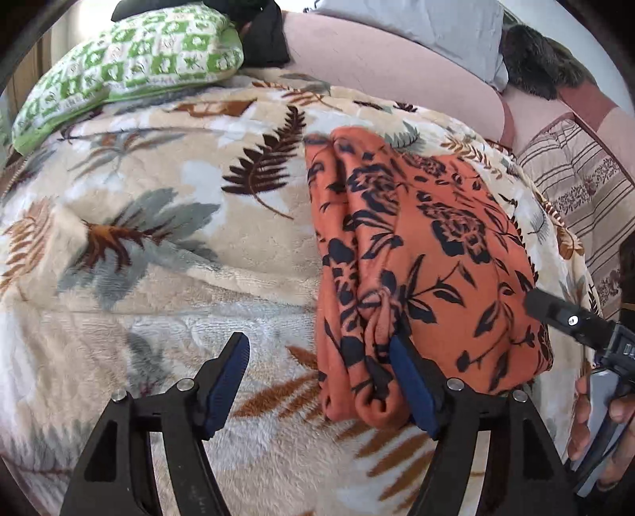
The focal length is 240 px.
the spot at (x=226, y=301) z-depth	14.5 centimetres
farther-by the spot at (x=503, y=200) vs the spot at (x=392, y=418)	23.4 centimetres
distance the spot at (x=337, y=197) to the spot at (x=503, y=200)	36.8 centimetres
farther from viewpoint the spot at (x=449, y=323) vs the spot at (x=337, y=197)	the spot at (x=337, y=197)
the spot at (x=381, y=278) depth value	11.9 centimetres
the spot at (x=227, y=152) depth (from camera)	22.9 centimetres
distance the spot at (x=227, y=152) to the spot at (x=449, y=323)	25.8 centimetres
